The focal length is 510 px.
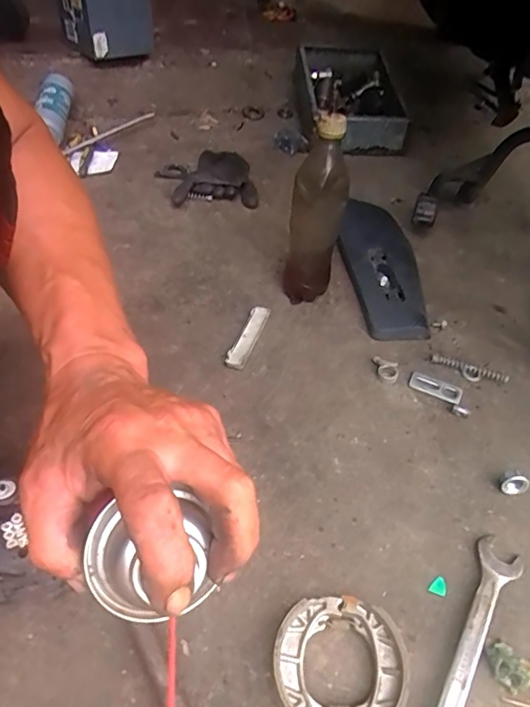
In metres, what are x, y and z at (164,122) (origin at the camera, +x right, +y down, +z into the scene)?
(-0.221, -0.505, 1.123)

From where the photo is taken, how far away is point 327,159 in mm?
580

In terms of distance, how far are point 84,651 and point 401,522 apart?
0.970ft

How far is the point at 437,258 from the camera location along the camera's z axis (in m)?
0.82

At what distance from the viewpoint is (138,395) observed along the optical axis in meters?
0.25

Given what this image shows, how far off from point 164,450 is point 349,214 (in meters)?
0.72

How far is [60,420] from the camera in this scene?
0.24 metres

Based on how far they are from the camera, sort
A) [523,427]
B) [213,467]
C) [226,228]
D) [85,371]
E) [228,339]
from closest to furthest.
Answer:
[213,467] → [85,371] → [523,427] → [228,339] → [226,228]

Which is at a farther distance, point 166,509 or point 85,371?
point 85,371

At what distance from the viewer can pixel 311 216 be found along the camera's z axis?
1.989 ft

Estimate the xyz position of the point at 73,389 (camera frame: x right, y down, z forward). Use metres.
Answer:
(-0.096, 0.018, 0.257)

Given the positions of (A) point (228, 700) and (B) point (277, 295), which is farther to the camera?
(B) point (277, 295)

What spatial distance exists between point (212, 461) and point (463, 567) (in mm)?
346

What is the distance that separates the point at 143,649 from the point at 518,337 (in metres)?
0.58

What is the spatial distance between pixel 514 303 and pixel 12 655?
710 mm

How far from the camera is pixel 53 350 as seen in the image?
0.28 m

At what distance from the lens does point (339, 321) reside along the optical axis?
697mm

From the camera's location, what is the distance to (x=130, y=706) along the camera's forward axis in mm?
375

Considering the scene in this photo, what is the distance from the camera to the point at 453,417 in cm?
58.1

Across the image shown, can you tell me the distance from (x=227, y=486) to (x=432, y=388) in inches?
17.59

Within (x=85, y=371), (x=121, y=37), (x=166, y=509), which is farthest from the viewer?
(x=121, y=37)

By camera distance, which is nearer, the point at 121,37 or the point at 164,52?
the point at 121,37

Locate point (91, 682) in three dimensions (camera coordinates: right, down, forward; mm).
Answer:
(-130, 248, 385)
